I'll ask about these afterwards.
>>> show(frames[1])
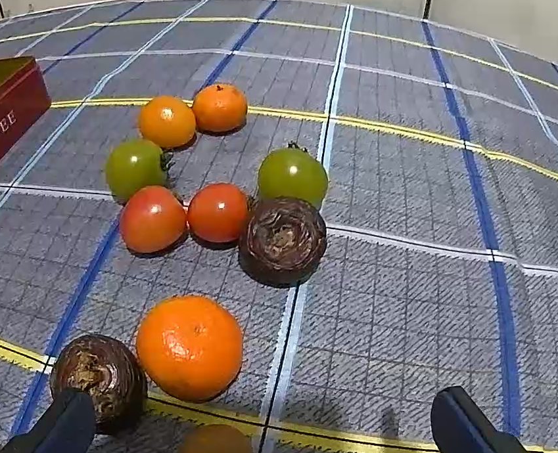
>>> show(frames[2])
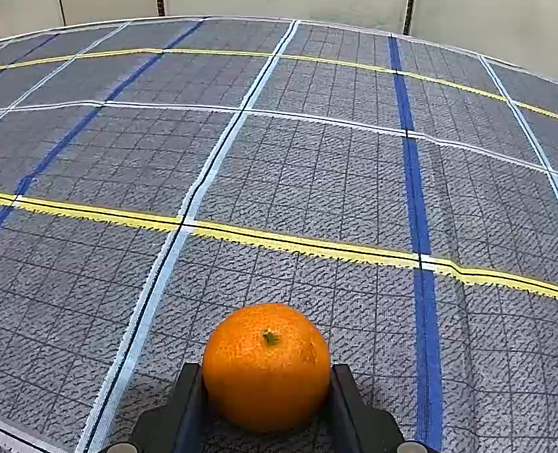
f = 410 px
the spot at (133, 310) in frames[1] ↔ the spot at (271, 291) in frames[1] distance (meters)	0.065
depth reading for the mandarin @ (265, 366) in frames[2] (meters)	0.099
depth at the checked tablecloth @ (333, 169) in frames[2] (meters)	0.206
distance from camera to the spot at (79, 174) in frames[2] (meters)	0.202
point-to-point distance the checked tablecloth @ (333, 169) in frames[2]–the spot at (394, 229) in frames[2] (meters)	0.049
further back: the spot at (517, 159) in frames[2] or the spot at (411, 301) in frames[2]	spot at (517, 159) in frames[2]
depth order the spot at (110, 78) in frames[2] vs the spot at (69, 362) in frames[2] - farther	spot at (110, 78) in frames[2]
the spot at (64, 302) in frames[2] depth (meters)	0.142
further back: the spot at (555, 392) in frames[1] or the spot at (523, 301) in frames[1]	spot at (523, 301) in frames[1]
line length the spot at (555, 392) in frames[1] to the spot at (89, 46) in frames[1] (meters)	0.529
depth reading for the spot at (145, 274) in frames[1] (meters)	0.189
